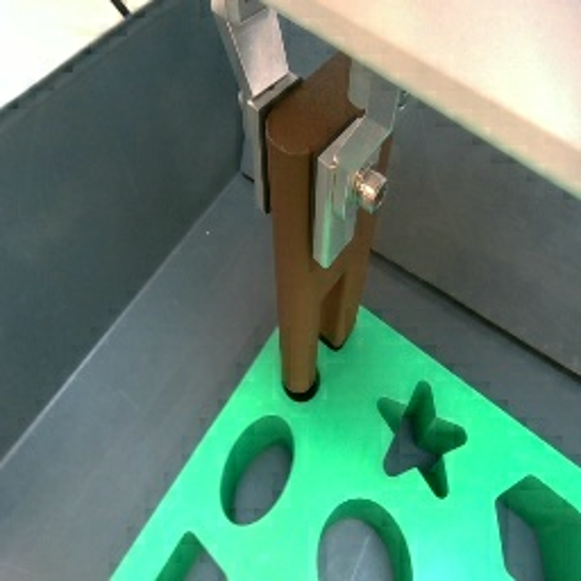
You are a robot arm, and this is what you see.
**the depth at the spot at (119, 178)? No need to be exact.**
30 centimeters

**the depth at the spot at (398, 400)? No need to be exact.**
24 centimeters

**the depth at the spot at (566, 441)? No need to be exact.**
27 centimeters

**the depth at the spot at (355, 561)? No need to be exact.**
24 centimeters

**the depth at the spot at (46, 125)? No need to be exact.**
25 centimeters

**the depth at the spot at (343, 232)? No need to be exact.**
14 centimeters

